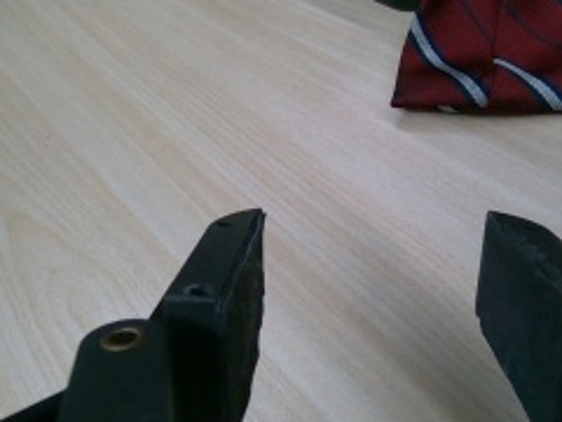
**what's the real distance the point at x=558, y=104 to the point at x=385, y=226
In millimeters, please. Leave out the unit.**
65

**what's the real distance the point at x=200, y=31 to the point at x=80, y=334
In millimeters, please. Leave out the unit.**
133

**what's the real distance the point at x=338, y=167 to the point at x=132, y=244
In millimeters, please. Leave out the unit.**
80

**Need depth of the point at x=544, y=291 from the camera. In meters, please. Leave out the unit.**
0.072

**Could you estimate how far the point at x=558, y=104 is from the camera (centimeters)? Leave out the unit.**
14.9

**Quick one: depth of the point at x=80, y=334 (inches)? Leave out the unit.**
7.1

